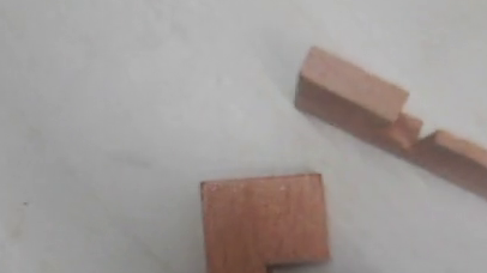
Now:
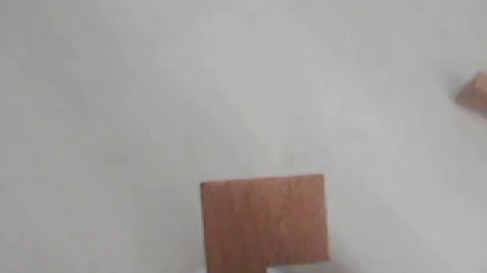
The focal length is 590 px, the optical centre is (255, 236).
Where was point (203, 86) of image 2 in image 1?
out of view
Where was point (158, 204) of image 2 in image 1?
out of view
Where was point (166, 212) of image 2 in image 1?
out of view
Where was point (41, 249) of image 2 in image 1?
out of view
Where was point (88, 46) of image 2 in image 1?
out of view
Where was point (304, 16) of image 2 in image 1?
out of view
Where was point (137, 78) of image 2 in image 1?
out of view
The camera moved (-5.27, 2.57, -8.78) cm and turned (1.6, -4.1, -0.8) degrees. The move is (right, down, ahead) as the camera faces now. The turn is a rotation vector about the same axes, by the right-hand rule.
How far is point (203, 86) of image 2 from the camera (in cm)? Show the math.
In image 1: out of view, so can't triangulate
Estimated depth ≈ 22.0 cm
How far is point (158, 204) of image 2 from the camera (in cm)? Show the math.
In image 1: out of view, so can't triangulate
Estimated depth ≈ 22.1 cm
